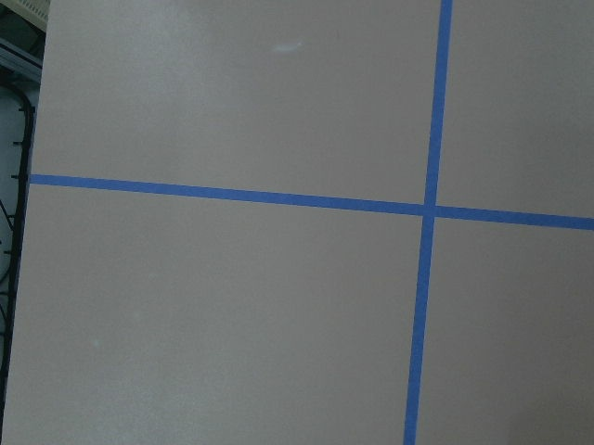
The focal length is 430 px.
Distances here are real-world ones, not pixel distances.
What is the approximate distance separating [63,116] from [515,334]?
1.527 feet

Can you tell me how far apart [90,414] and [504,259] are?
1.329 ft

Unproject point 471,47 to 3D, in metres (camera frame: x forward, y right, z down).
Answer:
(0.374, 0.151, -0.154)

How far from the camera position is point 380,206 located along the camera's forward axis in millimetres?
381

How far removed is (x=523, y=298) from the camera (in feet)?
1.18

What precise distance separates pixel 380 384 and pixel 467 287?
0.367 feet

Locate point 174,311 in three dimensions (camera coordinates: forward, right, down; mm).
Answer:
(405, -115, 81)

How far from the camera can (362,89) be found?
387 mm

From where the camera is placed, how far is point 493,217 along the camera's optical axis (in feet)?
1.20

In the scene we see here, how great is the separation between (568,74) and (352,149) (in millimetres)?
190

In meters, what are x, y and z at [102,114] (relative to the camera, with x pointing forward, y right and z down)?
(0.424, -0.191, -0.109)

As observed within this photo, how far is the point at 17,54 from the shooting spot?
3.318ft

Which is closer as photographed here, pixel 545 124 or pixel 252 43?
pixel 545 124

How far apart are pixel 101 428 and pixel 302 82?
14.83 inches

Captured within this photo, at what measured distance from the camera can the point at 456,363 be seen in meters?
0.37

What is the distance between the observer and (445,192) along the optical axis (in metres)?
0.37

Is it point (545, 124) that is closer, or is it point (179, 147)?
point (545, 124)

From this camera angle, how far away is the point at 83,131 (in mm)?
426

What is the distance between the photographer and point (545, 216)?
1.180 ft

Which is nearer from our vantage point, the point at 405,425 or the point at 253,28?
the point at 405,425

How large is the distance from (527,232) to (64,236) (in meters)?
0.43
